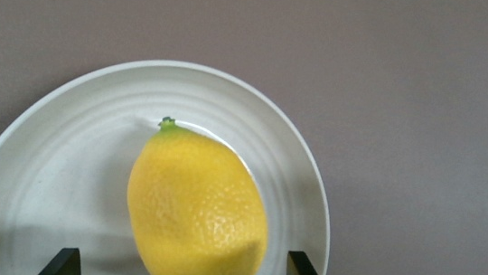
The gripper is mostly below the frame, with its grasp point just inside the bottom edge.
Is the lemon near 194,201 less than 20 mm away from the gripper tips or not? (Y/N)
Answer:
N
